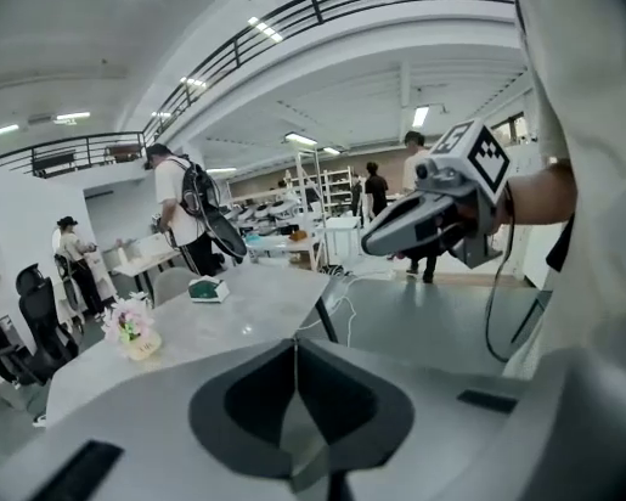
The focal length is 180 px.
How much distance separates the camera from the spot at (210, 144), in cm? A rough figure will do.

roughly 344cm

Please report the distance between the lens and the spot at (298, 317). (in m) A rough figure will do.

roughly 0.58m

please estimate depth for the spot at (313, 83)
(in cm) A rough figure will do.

roughly 170cm

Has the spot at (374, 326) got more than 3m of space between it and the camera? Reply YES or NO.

NO

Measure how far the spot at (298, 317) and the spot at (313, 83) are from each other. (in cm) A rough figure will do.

roughly 244cm

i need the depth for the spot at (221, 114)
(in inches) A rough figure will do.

roughly 80in

